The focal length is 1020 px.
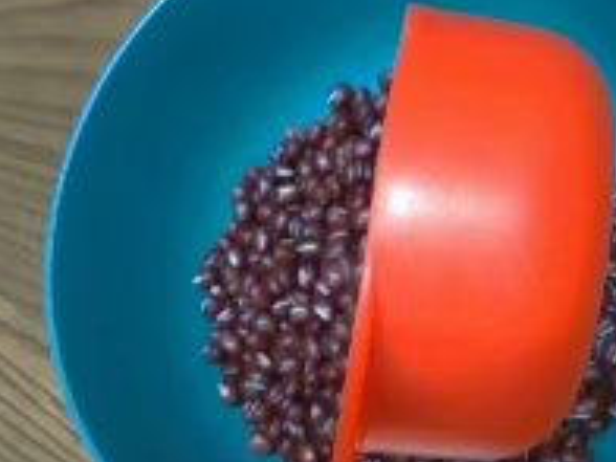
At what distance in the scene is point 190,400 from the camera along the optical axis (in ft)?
0.882

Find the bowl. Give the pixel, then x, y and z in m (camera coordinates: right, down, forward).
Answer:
(117, 155), at (-0.048, -0.019, 0.265)

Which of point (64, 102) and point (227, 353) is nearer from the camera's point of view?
point (227, 353)

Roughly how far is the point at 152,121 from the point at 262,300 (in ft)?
0.183

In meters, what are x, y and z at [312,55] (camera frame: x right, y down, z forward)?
(0.002, -0.049, 0.289)

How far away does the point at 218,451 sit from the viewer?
10.31 inches

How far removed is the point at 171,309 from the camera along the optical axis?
0.921 ft

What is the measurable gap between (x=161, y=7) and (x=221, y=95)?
3.6cm

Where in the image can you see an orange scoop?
[482, 253]

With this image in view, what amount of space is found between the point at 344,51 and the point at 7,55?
17.2 centimetres

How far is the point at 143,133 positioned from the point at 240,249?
0.043 metres

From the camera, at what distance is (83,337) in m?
0.250

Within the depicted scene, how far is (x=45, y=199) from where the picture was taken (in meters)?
0.381

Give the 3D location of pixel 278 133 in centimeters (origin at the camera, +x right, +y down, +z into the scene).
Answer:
(-0.8, -2.8, 29.7)

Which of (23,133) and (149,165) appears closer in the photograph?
(149,165)

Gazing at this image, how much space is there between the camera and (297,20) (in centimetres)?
27.8

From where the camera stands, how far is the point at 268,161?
29.7cm

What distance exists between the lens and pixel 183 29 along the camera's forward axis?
0.859 ft
